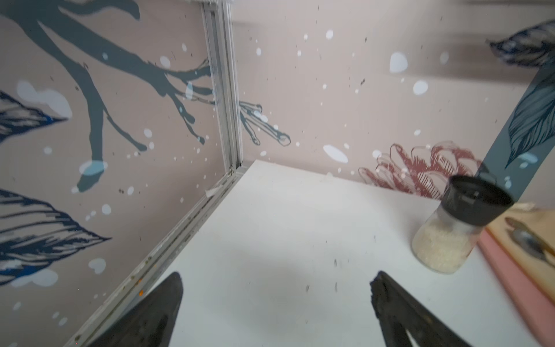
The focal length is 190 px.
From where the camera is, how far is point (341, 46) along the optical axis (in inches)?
14.63

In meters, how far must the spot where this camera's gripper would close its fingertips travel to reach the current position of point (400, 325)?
0.053

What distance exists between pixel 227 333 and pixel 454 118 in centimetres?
49.9

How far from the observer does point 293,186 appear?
44.6 centimetres

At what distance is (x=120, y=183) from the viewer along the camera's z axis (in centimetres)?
28.8

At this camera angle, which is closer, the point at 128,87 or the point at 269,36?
the point at 128,87

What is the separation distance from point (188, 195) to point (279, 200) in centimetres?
20.2

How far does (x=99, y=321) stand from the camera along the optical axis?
0.276 m

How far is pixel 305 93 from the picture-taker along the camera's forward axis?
1.415ft

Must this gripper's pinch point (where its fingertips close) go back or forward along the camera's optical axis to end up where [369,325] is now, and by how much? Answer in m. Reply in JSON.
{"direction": "forward", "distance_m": 0.142}

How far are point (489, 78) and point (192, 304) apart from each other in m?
0.565

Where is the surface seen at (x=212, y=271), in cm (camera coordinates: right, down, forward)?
(-9.3, 14.0, 28.7)

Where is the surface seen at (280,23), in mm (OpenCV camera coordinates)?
(9, -270, 384)

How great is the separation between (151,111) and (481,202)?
18.15 inches

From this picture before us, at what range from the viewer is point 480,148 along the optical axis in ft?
1.236

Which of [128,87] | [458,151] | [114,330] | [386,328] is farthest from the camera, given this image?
[458,151]

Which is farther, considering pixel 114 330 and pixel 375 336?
pixel 375 336

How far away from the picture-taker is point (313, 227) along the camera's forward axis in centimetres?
35.3

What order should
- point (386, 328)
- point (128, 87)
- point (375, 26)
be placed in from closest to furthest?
point (386, 328) → point (128, 87) → point (375, 26)

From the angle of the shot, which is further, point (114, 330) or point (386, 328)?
point (386, 328)

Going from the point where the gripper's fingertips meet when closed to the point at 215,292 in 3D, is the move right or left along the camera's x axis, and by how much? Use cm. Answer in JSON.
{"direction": "left", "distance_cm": 8.2}

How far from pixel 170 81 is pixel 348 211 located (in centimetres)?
39.6

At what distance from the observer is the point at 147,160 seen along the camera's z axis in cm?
32.2

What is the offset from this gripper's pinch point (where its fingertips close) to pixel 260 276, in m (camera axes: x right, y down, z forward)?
(-0.023, 0.094, 0.185)

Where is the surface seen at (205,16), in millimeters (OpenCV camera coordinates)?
(-139, -283, 383)

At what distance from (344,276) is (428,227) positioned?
0.468ft

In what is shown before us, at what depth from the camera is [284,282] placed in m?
0.275
